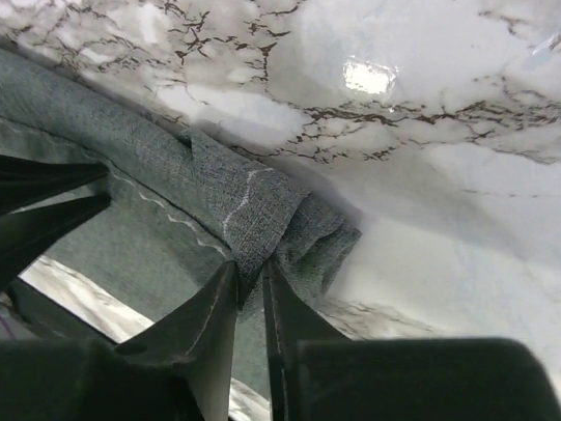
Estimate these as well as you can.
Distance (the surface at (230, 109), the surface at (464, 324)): 133 mm
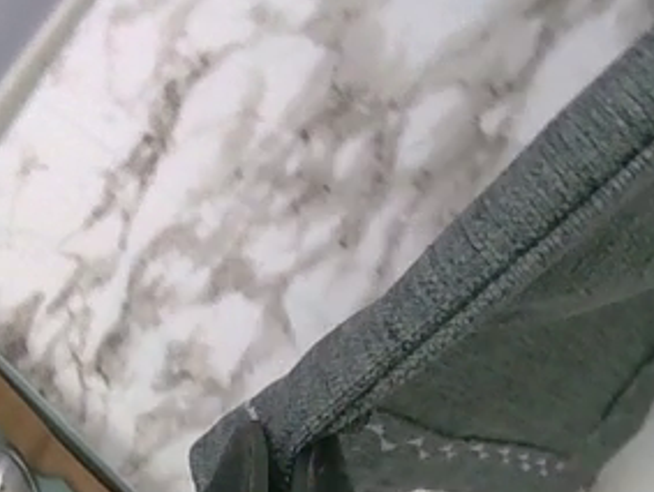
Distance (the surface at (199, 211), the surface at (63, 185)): 78 mm
